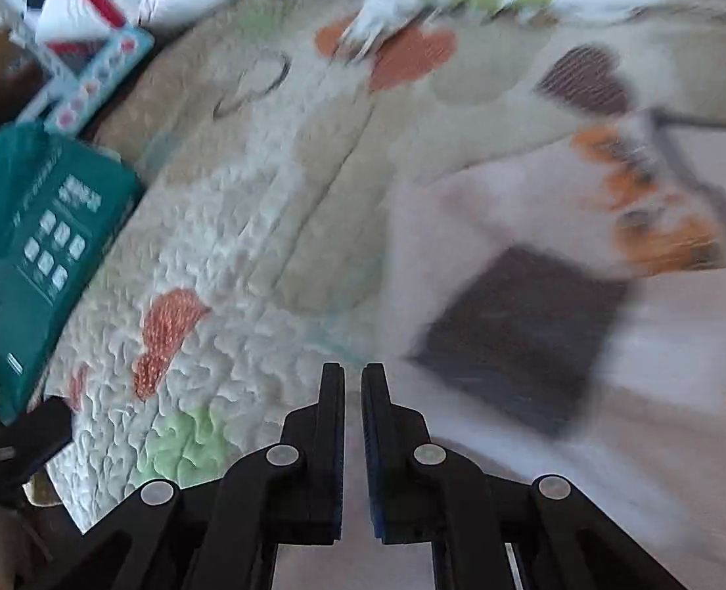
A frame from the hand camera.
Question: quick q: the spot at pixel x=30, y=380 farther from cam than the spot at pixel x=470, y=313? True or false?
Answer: True.

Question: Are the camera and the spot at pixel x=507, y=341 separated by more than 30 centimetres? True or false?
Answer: False.

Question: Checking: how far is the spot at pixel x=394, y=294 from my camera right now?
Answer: 19.9 centimetres.

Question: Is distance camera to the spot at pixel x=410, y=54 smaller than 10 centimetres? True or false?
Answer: False.

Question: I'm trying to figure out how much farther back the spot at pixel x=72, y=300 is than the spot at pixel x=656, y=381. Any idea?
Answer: 21.9 centimetres.

